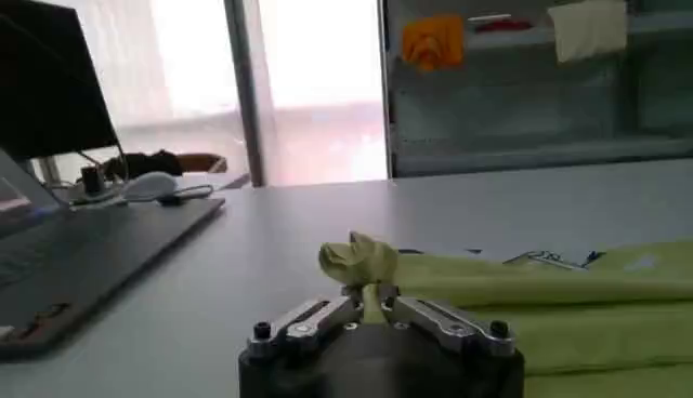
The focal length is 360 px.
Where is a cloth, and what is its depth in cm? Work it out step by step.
Position in the image: (590, 23)
Opposite edges: (556, 35), (626, 21)
Apparent size = √((626 - 556)² + (35 - 21)²) = 71 px
True size ≈ 19.3 cm
Distance from the camera = focal length × true size / apparent size = 360 × 19.3 / 71 = 97.9 cm
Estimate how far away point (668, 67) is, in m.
1.32
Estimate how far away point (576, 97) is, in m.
1.42
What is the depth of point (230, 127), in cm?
184.6
